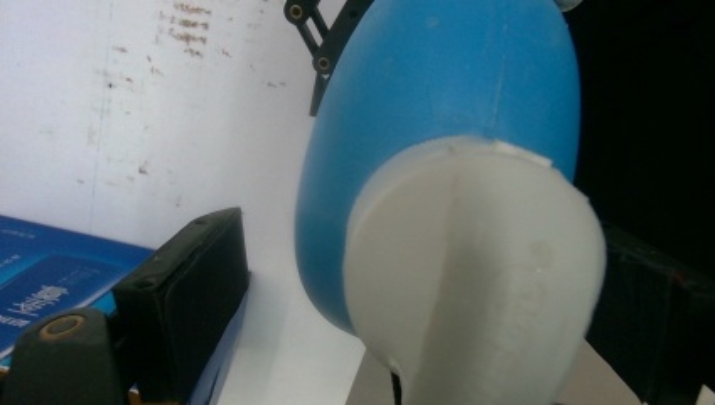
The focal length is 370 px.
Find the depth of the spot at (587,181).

15.0 inches

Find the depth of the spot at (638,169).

13.9 inches

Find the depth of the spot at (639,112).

13.9 inches

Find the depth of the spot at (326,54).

6.0 inches

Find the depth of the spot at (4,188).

13.2 inches

